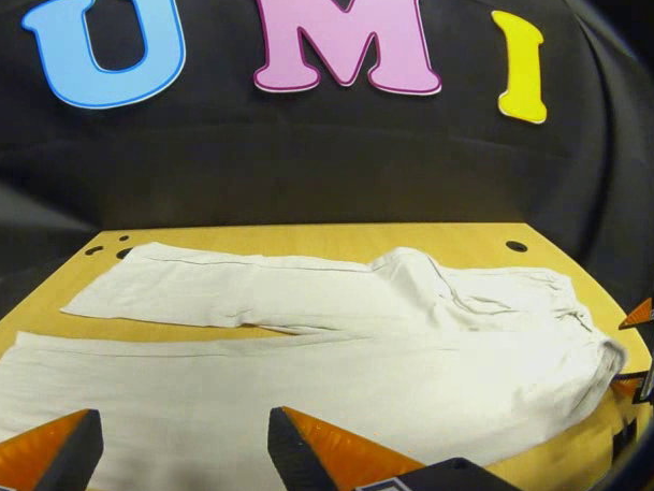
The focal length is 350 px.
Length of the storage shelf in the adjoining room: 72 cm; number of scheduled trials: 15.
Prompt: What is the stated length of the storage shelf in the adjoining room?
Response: The stated length of the storage shelf is 72 cm.

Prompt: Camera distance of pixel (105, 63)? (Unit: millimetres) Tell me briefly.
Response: It's about 435 mm away.

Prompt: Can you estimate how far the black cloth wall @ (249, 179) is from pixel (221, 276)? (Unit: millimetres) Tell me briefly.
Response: Just about 233 mm.

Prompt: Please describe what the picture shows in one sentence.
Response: A pair of white trousers lies spread on a wooden table in front of a black cloth backdrop bearing large colourful letters, with orange and black gripper parts visible at the edges.

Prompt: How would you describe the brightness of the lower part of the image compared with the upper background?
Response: The lower part is brightly lit, whereas the upper background is considerably darker.

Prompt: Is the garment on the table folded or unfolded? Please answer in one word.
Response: Unfolded

